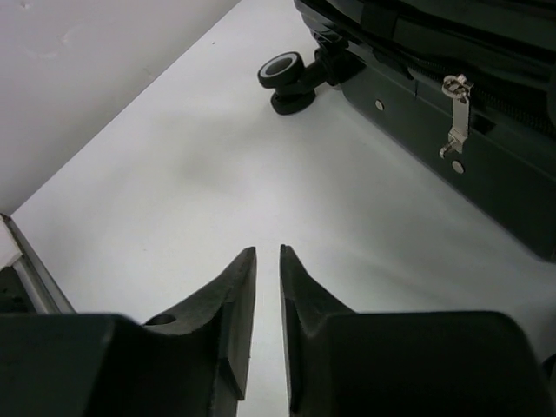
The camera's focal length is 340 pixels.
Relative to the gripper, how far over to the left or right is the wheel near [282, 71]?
right 0.5 inches

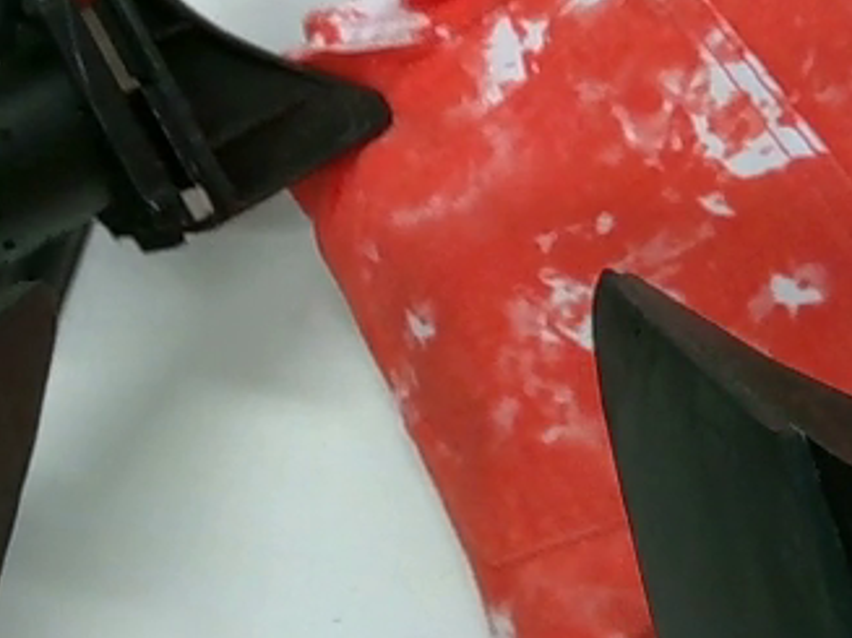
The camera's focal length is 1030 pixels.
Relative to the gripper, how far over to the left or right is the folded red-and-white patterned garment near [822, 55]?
right 5.4 inches

